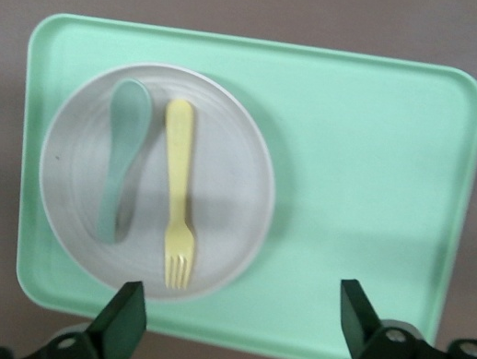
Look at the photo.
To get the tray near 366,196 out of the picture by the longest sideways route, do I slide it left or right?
left
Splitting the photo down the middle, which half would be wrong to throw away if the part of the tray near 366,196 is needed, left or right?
right
